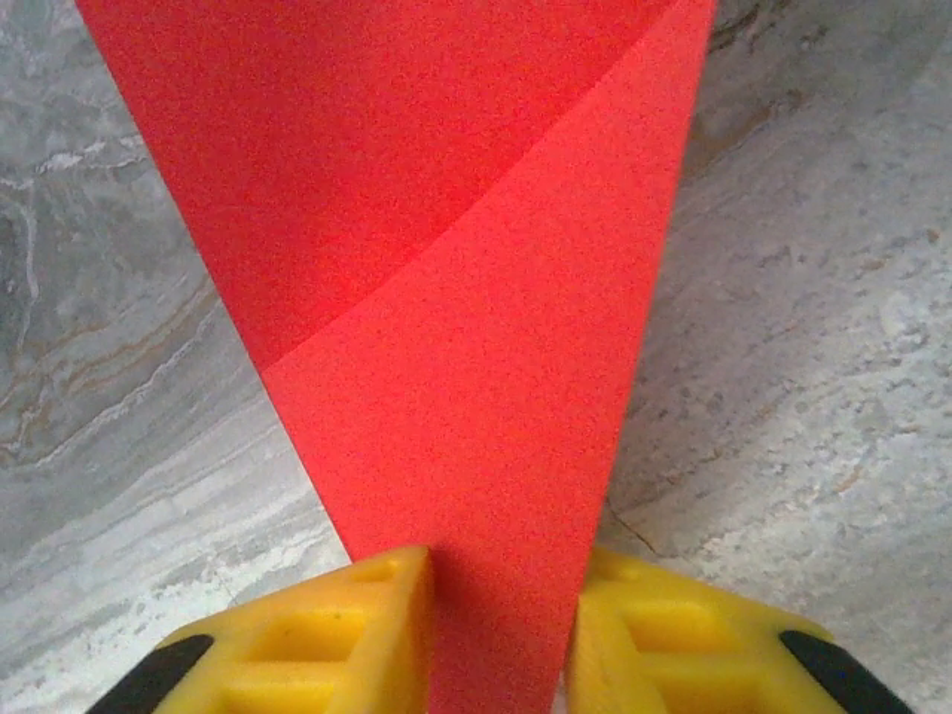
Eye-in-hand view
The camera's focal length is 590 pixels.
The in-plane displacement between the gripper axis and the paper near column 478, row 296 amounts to 0.2cm to the left and 4.0cm up.
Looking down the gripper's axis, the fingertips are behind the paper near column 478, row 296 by 2.1cm.
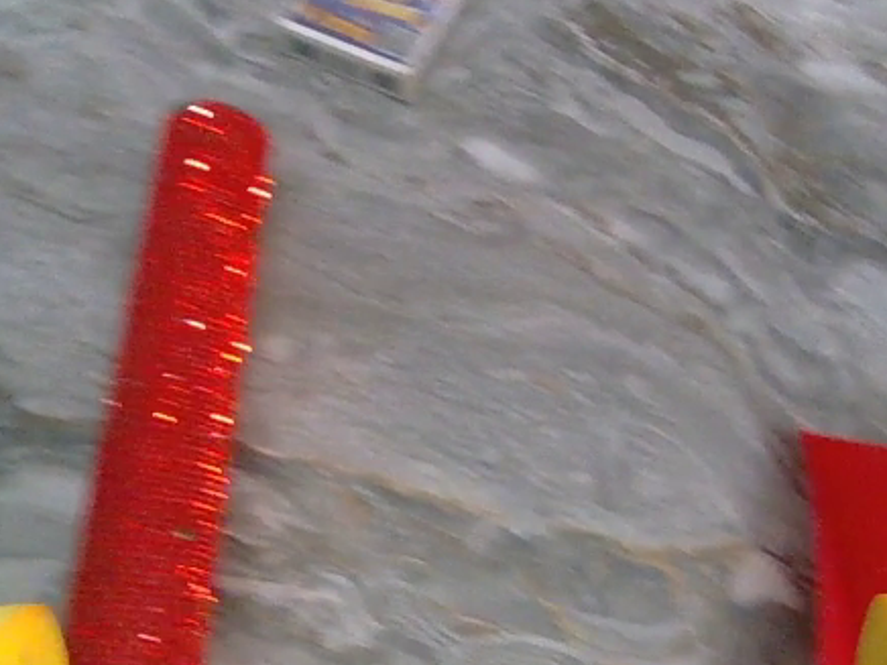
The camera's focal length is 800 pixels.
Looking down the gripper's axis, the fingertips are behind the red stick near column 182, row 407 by 13.2cm.
